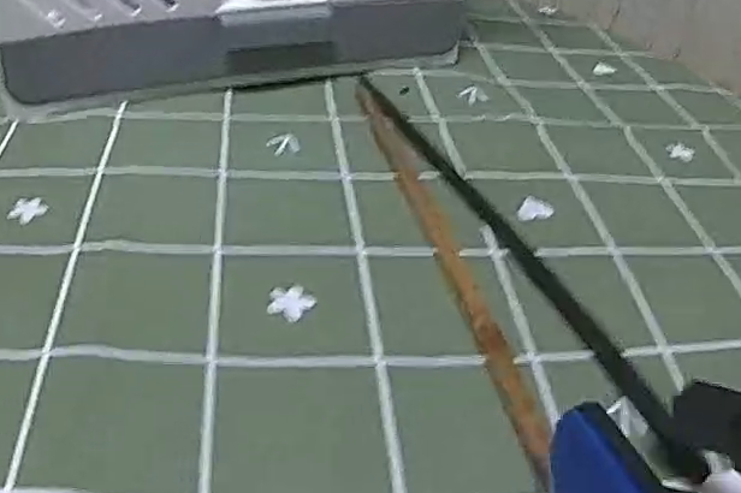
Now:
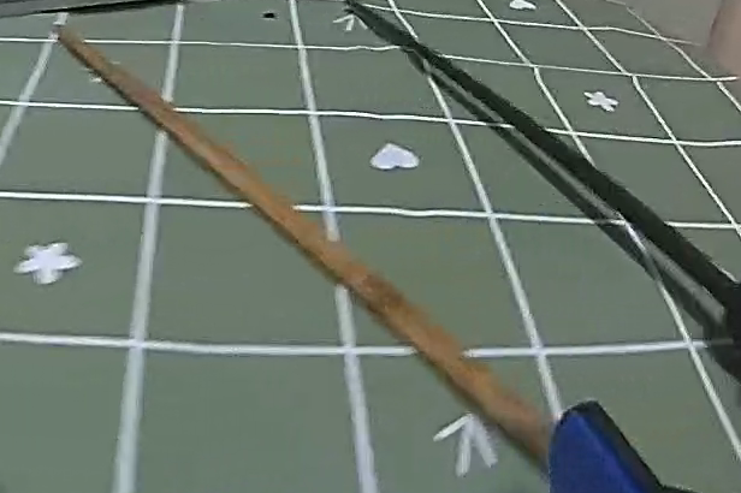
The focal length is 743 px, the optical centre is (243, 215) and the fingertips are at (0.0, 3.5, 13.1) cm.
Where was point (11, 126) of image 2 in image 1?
[221, 193]
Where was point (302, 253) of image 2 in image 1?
[456, 289]
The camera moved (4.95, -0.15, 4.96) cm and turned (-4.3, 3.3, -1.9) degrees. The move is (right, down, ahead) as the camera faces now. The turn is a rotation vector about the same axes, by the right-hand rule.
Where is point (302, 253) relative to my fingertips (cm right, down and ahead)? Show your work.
In image 1: (456, 289)
Lens distortion: too large to triangulate
Depth ≈ 19.1 cm
Right of the camera = (x − centre x) × depth ÷ focal length = (302 − 243) × 19.1 ÷ 743 = 1.5 cm
Down from the camera = (y − centre y) × depth ÷ focal length = (253 − 215) × 19.1 ÷ 743 = 1.0 cm
From the fingertips = (right, down, depth) − fingertips = (1.5, 1.0, 19.1) − (0.0, 3.5, 13.1) = (1.5, -2.5, 6.0) cm
Between the fingers? no
